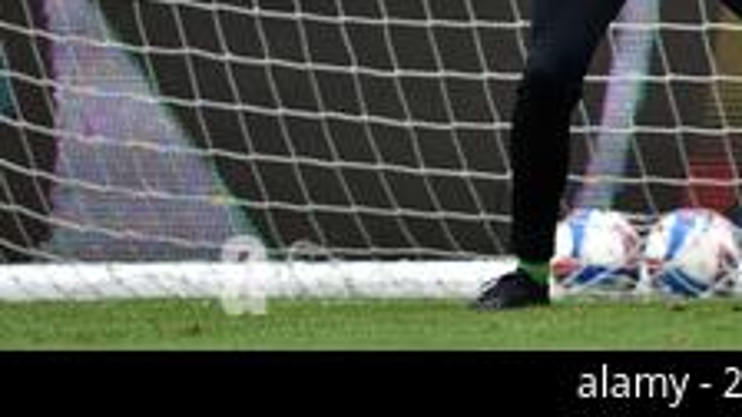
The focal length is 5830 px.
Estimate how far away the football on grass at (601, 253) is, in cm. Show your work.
Opposite edges: (554, 247), (641, 247)
Real size ~ 21.0 cm
Size in pixels = 641 - 554 = 87 px
Distance = focal length * real size / size in pixels = 5830 * 21.0 / 87 = 1407.2 cm
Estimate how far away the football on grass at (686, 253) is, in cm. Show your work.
Opposite edges: (642, 253), (741, 253)
Real size ~ 24.1 cm
Size in pixels = 741 - 642 = 99 px
Distance = focal length * real size / size in pixels = 5830 * 24.1 / 99 = 1419.2 cm
